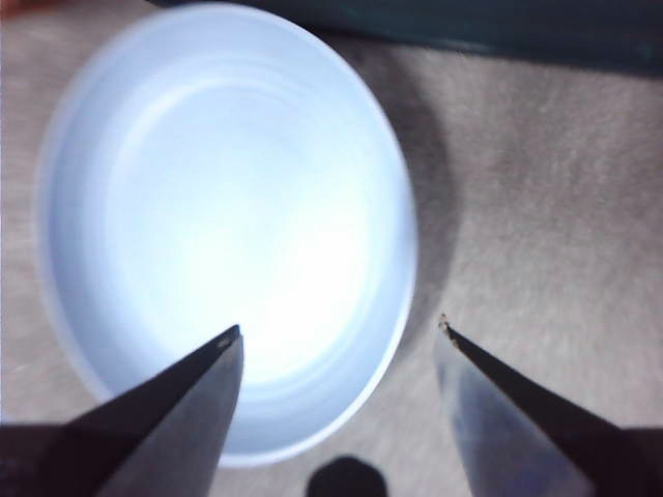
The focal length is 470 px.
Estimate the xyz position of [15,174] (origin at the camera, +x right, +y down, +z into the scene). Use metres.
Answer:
(-0.200, -0.045, 0.289)

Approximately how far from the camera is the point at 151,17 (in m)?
0.244

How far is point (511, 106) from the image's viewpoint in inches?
7.15

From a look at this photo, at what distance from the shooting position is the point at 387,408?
0.210 metres

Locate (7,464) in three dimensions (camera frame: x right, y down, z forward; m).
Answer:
(-0.038, 0.025, 0.053)

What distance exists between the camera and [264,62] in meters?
0.209

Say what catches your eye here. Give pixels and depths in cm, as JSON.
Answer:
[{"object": "plate", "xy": [229, 229], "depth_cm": 23.3}]

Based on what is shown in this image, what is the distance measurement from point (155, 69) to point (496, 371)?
208 mm

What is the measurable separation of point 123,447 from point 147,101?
205 mm

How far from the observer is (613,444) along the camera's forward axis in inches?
2.42

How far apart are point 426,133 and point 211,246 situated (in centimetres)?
12.0

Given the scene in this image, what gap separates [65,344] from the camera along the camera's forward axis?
285mm

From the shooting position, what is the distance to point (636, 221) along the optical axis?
0.554 ft

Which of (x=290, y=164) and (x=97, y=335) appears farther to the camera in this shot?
(x=97, y=335)

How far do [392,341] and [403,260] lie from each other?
0.106 feet

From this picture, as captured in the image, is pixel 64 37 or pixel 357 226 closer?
pixel 357 226

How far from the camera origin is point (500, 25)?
0.178m

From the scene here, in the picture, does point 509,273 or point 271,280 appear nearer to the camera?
point 509,273
